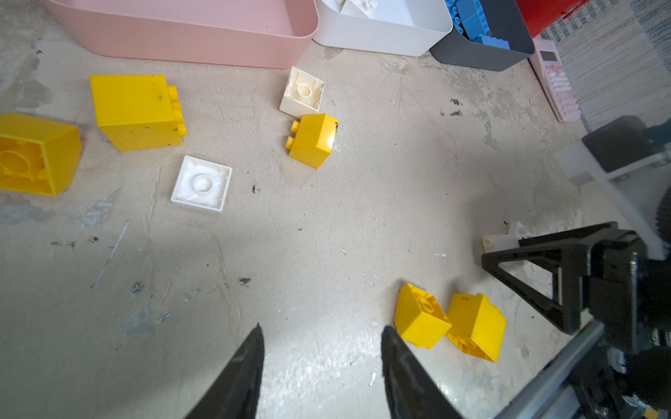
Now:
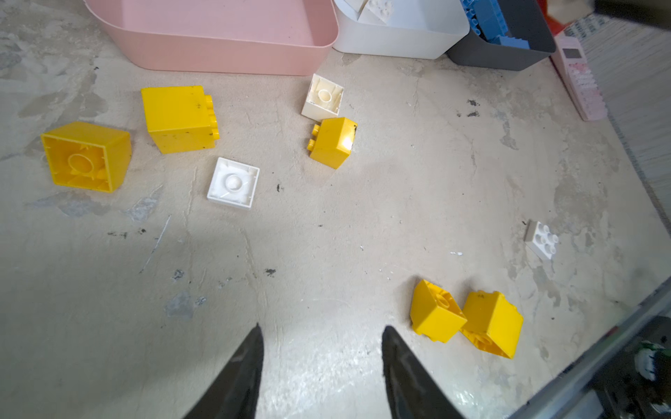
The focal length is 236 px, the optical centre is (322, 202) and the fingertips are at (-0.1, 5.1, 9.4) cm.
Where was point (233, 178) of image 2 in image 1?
[202, 178]
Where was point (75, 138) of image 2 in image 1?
[5, 132]
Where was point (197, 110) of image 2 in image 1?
[158, 102]
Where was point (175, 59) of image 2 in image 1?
[134, 44]
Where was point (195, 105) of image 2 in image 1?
[156, 96]
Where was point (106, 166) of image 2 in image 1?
[45, 165]
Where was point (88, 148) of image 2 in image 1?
[23, 145]
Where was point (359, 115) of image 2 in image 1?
[341, 112]
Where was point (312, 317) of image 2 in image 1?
[291, 329]
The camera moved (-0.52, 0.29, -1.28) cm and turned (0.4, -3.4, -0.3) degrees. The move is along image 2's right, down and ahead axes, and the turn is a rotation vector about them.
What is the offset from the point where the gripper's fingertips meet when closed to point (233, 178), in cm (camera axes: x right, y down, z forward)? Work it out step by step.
Same point in image 1: (202, 178)
Lens distortion: small
With the camera's turn undone = (202, 178) rotated by (-0.4, 3.4, 0.3) degrees = (219, 180)
Parallax in x = 219 - 233 = -14 px
Pixels from centre = 219 - 322 = -103 px
Depth = (focal length * move right - pixels from centre * move ahead) / parallax = (236 * (-0.52) - (-103) * (-1.28)) / (-14) = (-122.72 - 131.84) / (-14) = -254.56 / (-14) = 18.2 cm
Right of the camera ≈ -6.9 cm
Down from the camera ≈ -1.7 cm
From the fingertips = (right, down, depth) - fingertips = (-6.9, -1.7, 18.2) - (-0.1, 5.1, 9.4) = (-6.8, -6.8, 8.8) cm
Would the fingertips close on that exact spot? no
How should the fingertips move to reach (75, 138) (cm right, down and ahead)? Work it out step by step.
Same point in image 1: (5, 132)
Lens distortion: small
With the camera's turn undone = (5, 132) rotated by (-0.4, 3.4, 0.3) degrees = (42, 137)
Parallax in x = 42 - 75 = -33 px
Pixels from centre = 42 - 322 = -280 px
Depth = (focal length * move right - pixels from centre * move ahead) / parallax = (236 * (-0.52) - (-280) * (-1.28)) / (-33) = (-122.72 - 358.4) / (-33) = -481.12 / (-33) = 14.6 cm
Right of the camera ≈ -15.4 cm
Down from the camera ≈ -3.7 cm
From the fingertips = (right, down, depth) - fingertips = (-15.4, -3.7, 14.6) - (-0.1, 5.1, 9.4) = (-15.3, -8.8, 5.2) cm
Would the fingertips close on that exact spot? no
